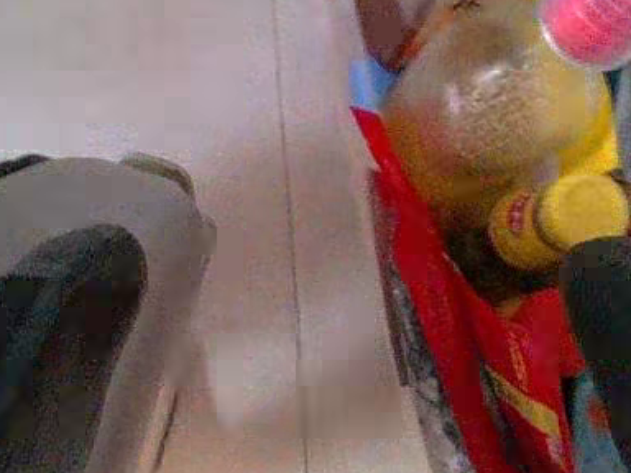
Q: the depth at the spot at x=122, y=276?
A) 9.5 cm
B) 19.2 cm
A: A
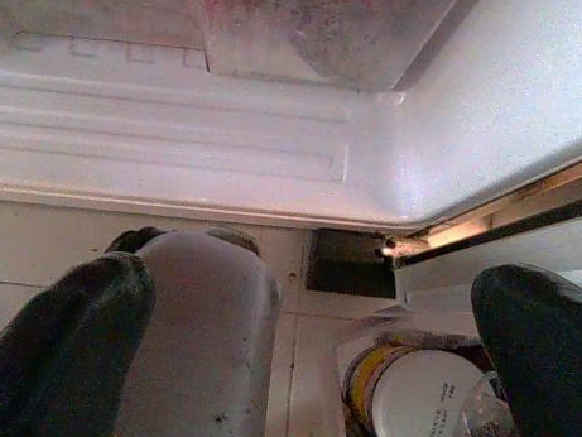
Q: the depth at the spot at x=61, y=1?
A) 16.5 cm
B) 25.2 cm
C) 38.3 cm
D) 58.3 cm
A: C
